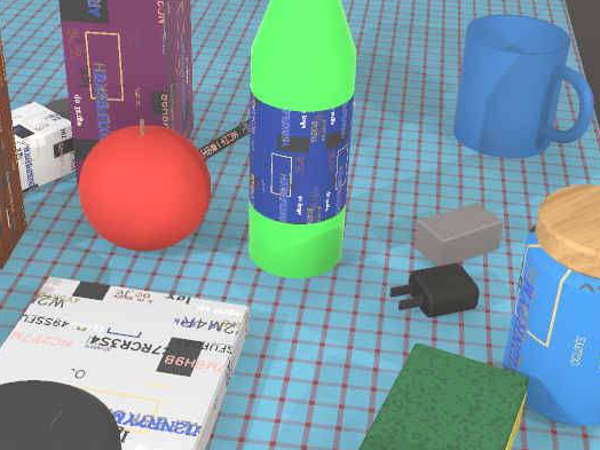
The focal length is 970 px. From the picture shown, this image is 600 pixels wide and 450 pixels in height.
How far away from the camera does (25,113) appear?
68.3 centimetres

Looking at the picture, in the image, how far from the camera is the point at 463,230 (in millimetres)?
608

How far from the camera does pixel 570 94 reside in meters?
0.831

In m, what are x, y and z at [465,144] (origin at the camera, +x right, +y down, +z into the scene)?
(0.128, -0.062, 0.746)

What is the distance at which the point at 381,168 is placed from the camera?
713mm

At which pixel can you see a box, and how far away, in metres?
(126,32), 0.611 metres

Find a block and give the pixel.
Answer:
[458, 235]

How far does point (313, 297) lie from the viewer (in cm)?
58.4

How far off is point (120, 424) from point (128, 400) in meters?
0.016

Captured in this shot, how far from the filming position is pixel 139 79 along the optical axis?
628 millimetres

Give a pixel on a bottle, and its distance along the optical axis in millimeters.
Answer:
(301,95), 529 millimeters

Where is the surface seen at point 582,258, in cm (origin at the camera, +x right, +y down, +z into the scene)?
(13.0, 1.5, 44.6)

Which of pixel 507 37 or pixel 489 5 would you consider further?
pixel 489 5

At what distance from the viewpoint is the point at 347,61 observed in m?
0.532

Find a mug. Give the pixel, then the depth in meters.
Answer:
[515,87], 0.700 meters

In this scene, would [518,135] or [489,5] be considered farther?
[489,5]

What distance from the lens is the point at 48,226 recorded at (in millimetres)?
636

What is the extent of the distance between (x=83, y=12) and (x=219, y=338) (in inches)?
9.04

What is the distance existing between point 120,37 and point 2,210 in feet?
0.428

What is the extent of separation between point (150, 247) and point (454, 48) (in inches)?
16.87
